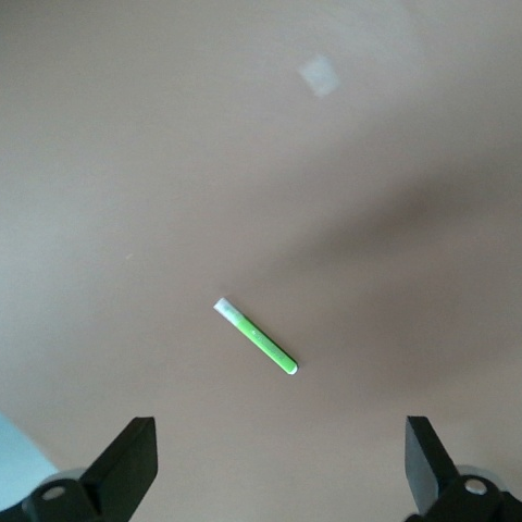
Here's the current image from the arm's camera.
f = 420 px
The lateral offset of the green pen from the gripper fingertips is 6.3 centimetres to the left.
Along the gripper's pointing direction, the green pen lies ahead of the fingertips by 34.2 centimetres.
